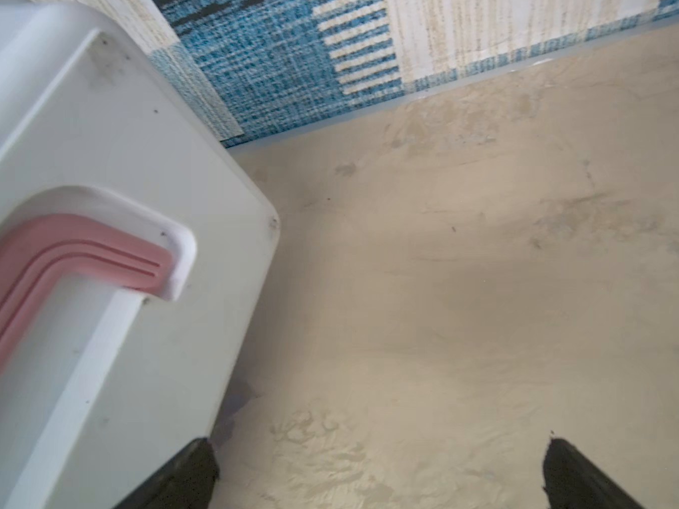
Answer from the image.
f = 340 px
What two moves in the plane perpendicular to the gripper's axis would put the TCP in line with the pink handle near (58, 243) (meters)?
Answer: left by 0.114, then up by 0.041
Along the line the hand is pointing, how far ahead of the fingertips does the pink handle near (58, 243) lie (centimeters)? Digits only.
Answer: 5.3
